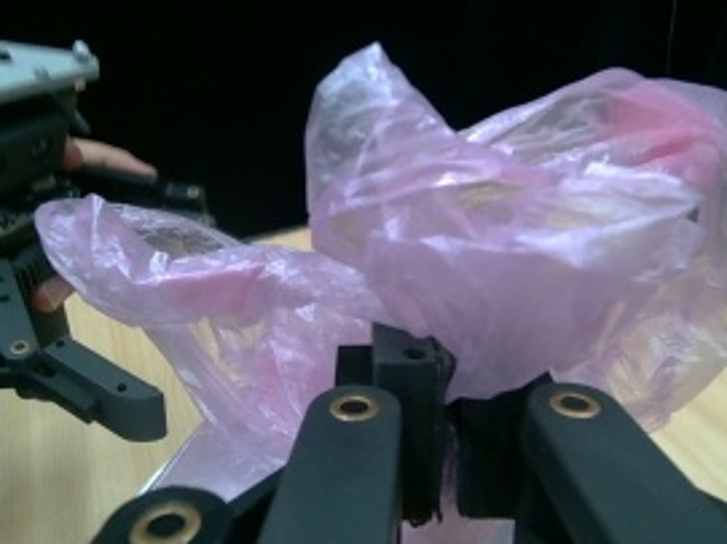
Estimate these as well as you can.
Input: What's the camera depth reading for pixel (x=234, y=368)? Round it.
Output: 15 cm.
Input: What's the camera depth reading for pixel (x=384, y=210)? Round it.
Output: 9 cm.
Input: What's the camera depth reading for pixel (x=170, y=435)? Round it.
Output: 40 cm.
